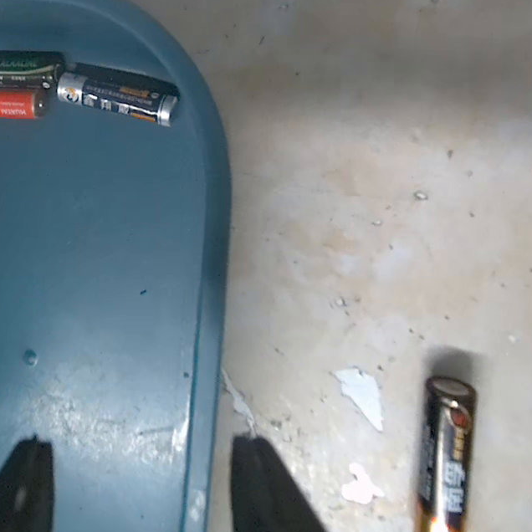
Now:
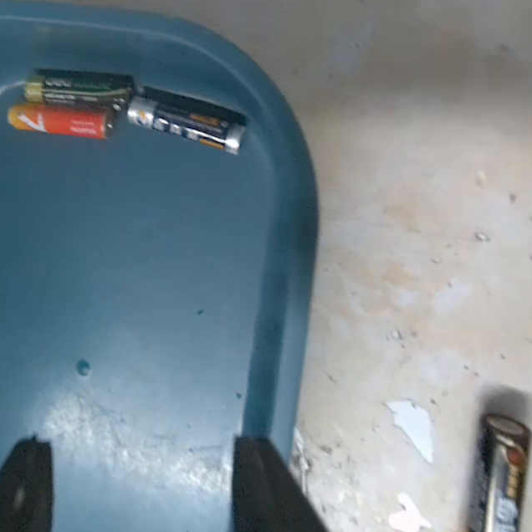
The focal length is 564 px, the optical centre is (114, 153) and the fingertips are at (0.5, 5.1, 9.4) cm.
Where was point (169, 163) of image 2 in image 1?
[102, 141]
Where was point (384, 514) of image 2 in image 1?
[336, 486]
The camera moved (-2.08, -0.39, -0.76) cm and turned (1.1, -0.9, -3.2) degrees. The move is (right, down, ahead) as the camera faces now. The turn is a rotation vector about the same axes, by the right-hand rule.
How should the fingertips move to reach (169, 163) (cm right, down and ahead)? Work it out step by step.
Same point in image 1: (102, 141)
Lens distortion: small
With the camera's turn undone = (102, 141) rotated by (-1.1, 0.9, 3.2) degrees = (111, 151)
Shift in x = 111 − 169 = -58 px
Pixels from centre = 111 − 114 = -3 px
Depth = (focal length × move right − pixels from centre × move ahead) ÷ shift = (564 × (-2.08) − (-3) × (-0.76)) ÷ (-58) = (-1173.12 − 2.28) ÷ (-58) = -1175.4 ÷ (-58) = 20.3 cm
Right of the camera = (x − centre x) × depth ÷ focal length = (169 − 114) × 20.3 ÷ 564 = 2.0 cm
Down from the camera = (y − centre y) × depth ÷ focal length = (163 − 153) × 20.3 ÷ 564 = 0.4 cm
Offset = (right, down, depth) − fingertips = (2.0, 0.4, 20.3) − (0.5, 5.1, 9.4) = (1.5, -4.7, 10.9) cm
Would closing now pinch that exact spot? no
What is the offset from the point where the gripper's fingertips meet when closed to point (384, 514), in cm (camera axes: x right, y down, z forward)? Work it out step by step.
Same point in image 1: (336, 486)
Lens distortion: small
With the camera's turn undone = (336, 486) rotated by (-1.1, 0.9, 3.2) degrees = (329, 515)
Shift in x = 329 − 384 = -55 px
Pixels from centre = 329 − 114 = 215 px
Depth = (focal length × move right − pixels from centre × move ahead) ÷ shift = (564 × (-2.08) − 215 × (-0.76)) ÷ (-55) = (-1173.12 − (-163.4)) ÷ (-55) = -1009.72 ÷ (-55) = 18.4 cm
Right of the camera ≈ 8.8 cm
Down from the camera ≈ 11.0 cm
Offset = (right, down, depth) − fingertips = (8.8, 11.0, 18.4) − (0.5, 5.1, 9.4) = (8.3, 5.9, 9.0) cm
Would closing now pinch that exact spot? no
